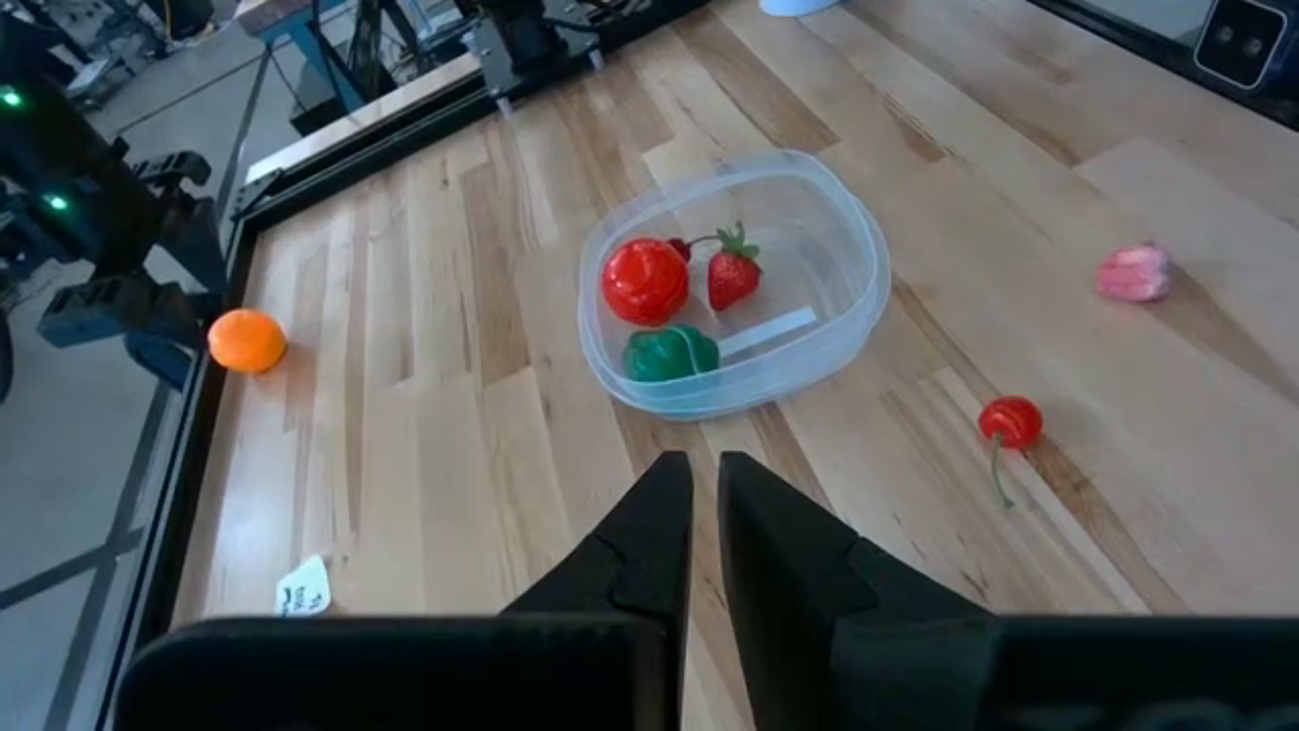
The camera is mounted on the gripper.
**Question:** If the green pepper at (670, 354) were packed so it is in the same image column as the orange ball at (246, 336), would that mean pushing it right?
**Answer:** No.

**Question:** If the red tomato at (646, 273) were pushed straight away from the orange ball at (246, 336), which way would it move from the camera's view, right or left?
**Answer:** Right.

